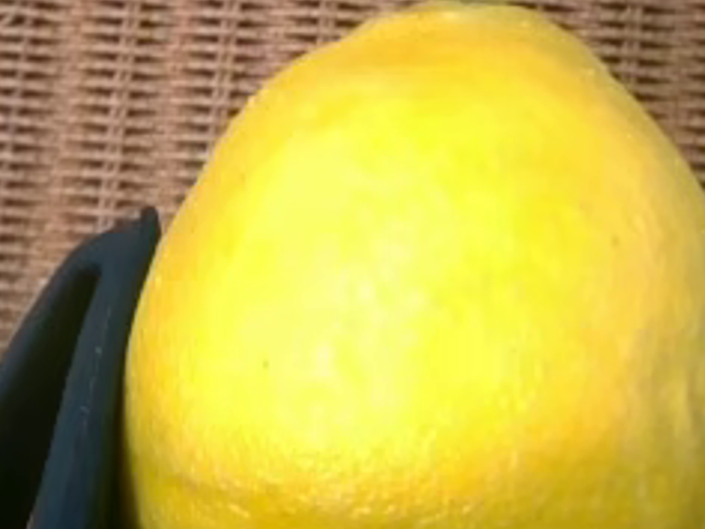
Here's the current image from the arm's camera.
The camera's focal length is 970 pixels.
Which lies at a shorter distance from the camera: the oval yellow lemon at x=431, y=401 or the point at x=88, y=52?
The oval yellow lemon at x=431, y=401.
